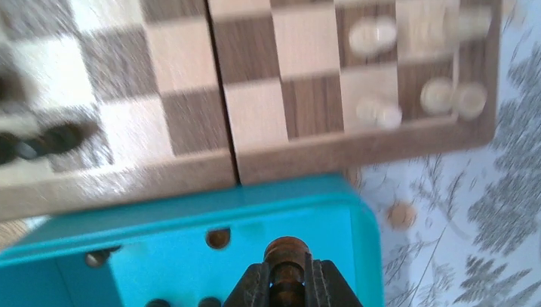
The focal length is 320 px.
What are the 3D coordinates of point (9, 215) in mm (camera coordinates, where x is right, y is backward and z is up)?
(-133, -169, -32)

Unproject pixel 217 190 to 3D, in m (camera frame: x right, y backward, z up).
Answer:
(-0.028, -0.172, -0.019)

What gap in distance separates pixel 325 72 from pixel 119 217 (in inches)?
4.85

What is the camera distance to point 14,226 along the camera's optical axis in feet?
0.64

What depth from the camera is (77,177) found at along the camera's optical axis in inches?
6.54

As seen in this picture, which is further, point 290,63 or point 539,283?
point 539,283

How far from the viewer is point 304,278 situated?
0.08 metres

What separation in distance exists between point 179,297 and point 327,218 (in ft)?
0.36

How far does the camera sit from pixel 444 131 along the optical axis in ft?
0.56

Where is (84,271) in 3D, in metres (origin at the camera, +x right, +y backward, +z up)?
(-0.115, -0.203, -0.073)

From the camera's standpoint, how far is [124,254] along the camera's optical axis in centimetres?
20.2

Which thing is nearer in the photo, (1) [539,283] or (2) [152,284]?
(2) [152,284]

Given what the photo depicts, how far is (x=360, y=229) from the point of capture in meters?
0.19

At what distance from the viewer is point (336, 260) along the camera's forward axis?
212 millimetres

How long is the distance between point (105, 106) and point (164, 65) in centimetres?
3.5

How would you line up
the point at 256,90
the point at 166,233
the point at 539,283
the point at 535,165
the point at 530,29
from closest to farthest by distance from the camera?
the point at 166,233
the point at 256,90
the point at 530,29
the point at 535,165
the point at 539,283

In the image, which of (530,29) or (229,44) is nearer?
(229,44)

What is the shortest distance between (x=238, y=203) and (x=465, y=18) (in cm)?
12.5

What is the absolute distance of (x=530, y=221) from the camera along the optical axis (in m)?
0.22

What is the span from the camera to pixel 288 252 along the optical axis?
0.308 ft

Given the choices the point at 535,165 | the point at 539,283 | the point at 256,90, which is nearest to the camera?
the point at 256,90

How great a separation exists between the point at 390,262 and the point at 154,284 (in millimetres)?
159

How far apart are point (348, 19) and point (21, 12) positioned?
146 millimetres
